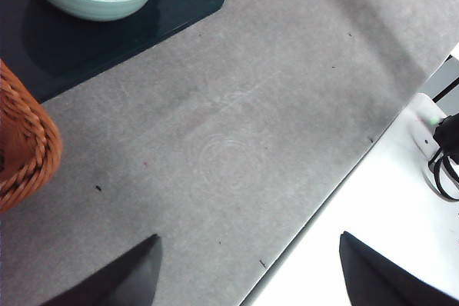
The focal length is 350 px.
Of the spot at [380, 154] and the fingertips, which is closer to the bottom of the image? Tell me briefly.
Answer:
The fingertips are nearer the bottom of the image than the spot at [380, 154].
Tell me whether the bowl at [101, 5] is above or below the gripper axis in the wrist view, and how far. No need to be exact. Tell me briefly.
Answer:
Target offset 88 mm up.
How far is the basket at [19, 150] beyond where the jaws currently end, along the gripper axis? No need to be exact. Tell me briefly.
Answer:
About 121 mm, forward only.
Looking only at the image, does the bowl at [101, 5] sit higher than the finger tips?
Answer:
Yes.
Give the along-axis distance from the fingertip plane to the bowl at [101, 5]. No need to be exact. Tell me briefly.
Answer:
209 mm from the fingertips.
